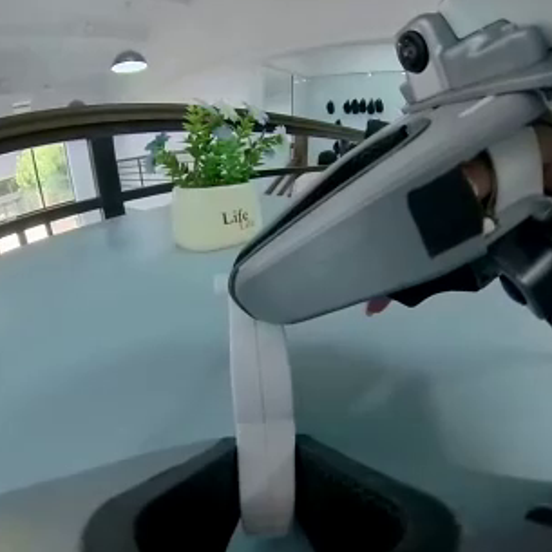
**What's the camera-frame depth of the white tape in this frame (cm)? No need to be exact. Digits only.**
8

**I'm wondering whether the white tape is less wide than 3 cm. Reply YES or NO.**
YES

